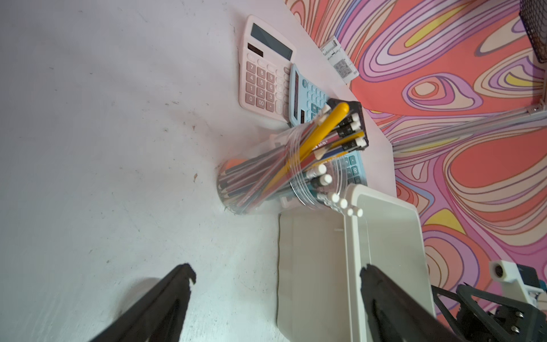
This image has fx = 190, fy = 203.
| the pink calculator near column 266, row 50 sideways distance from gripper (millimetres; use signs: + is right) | -13 |
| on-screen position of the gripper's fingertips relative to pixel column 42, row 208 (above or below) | below |
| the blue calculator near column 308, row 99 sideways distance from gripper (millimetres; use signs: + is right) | 75 |
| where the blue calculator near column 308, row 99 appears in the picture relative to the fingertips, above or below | above |
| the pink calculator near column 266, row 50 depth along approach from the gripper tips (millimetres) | 333 |
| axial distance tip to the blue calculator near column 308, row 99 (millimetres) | 367 |
